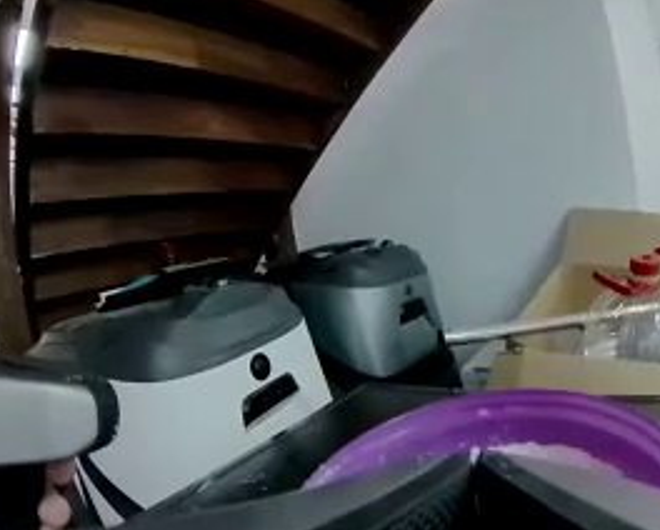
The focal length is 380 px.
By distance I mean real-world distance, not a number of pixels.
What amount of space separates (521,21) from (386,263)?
3.492 feet

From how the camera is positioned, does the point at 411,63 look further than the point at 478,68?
Yes

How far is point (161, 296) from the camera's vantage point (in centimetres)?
77.3

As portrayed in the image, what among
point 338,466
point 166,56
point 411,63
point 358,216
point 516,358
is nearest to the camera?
point 338,466

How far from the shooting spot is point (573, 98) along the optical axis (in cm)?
110.5

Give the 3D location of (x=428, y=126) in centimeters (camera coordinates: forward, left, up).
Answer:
(150.2, -38.3, 58.4)

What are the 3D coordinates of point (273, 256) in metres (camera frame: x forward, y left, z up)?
(2.321, 0.328, 0.051)

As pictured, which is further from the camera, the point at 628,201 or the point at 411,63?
the point at 411,63

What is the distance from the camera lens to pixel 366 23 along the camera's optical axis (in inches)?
56.48

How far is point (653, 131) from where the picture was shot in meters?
1.151

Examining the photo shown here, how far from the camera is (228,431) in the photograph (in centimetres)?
67.9

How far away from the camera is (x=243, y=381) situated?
0.725 metres

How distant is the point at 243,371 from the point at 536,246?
3.661ft

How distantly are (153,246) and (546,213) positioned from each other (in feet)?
5.729

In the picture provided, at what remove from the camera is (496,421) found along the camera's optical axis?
195 millimetres

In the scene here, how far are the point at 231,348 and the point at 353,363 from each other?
57.2 centimetres

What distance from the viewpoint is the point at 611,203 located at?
107.4 cm

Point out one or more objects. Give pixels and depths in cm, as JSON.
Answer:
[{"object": "tub", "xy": [506, 431], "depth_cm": 19.2}]
